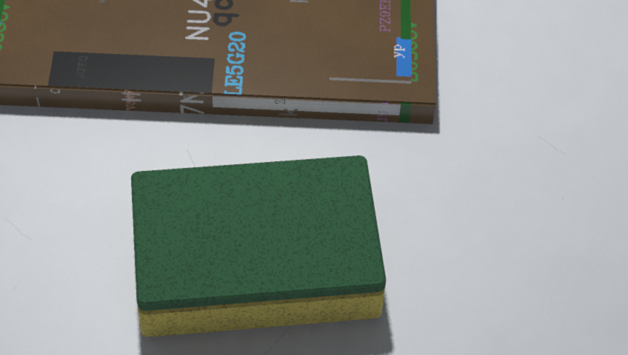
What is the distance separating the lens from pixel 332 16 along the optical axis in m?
0.64

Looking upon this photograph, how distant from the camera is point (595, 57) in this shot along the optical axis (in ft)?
2.12

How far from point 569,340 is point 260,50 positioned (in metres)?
0.18

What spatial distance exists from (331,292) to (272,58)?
4.96 inches

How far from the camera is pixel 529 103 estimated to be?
0.63 m

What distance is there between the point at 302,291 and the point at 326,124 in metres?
0.10

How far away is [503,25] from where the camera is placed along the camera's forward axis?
0.66 meters

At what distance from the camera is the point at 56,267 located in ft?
1.89

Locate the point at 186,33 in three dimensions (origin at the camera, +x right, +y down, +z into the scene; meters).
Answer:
(-0.056, -0.063, 0.628)

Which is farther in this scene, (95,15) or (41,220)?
(95,15)

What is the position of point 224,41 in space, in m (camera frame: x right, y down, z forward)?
(-0.039, -0.059, 0.626)

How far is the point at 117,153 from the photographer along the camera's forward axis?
0.61 m

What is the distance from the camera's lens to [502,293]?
574mm

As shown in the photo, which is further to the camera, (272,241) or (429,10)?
(429,10)

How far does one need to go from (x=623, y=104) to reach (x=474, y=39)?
0.239 ft

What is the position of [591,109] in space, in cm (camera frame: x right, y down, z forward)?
(12.2, -3.0, 62.9)

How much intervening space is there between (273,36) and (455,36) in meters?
0.09

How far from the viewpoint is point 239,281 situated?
1.777 feet

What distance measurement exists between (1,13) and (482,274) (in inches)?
9.45

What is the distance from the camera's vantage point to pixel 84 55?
61.9 cm
